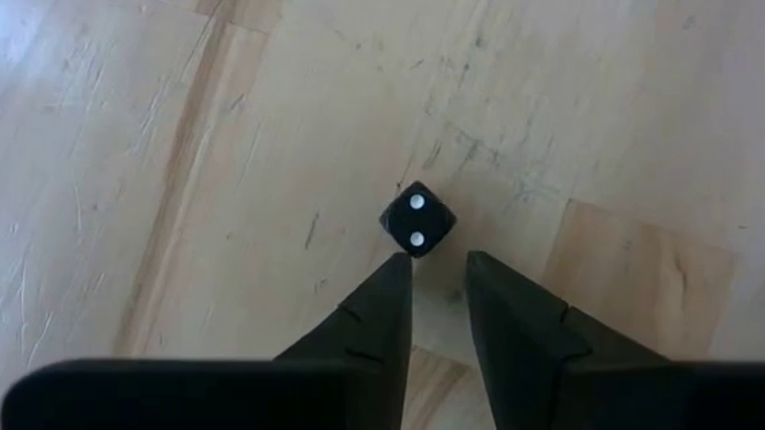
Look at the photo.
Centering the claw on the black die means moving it 6 mm to the left and 14 mm up.
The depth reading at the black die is 103 mm.
